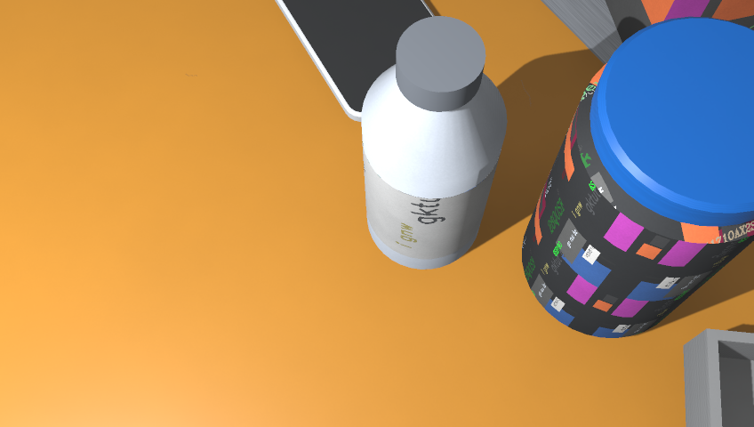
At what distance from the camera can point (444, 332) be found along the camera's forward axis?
15.31 inches

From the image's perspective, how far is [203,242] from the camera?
0.41m

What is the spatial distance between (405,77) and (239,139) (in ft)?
0.56

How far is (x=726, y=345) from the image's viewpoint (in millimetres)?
360

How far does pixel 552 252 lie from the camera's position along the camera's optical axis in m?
0.34

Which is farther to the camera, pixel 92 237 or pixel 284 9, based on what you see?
pixel 284 9

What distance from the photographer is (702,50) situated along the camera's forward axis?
0.27 m

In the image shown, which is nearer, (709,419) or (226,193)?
(709,419)

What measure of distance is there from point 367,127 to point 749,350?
195mm

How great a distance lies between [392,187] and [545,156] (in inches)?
5.05

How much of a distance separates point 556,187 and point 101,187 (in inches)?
9.08

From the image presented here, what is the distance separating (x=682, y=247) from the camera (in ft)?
0.89

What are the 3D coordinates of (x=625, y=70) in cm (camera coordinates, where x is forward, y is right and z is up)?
(26.8, 8.0, 4.6)

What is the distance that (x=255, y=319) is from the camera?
0.39m

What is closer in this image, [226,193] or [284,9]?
[226,193]

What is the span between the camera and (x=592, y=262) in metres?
0.31

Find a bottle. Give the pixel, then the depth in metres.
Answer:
(431,144), 0.298 metres

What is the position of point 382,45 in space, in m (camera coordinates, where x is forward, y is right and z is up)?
(0.440, 0.003, 0.088)
